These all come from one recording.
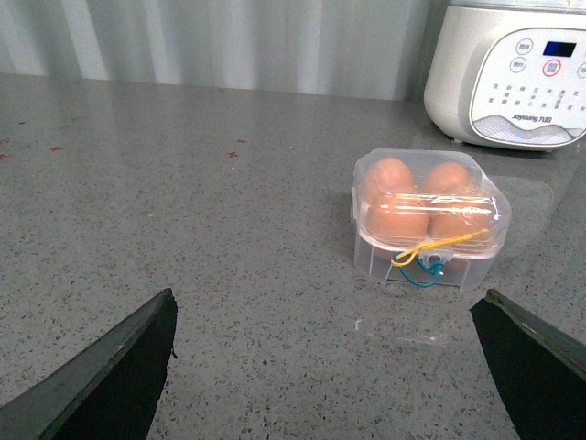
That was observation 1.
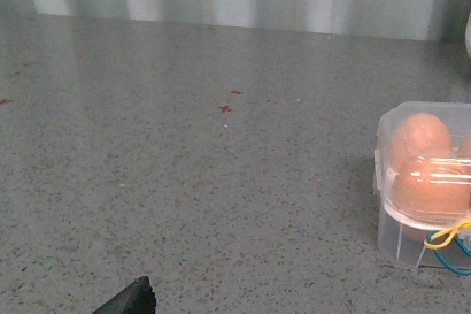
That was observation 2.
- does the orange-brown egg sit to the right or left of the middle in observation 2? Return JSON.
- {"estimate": "right"}
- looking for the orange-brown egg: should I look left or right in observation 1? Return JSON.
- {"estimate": "right"}
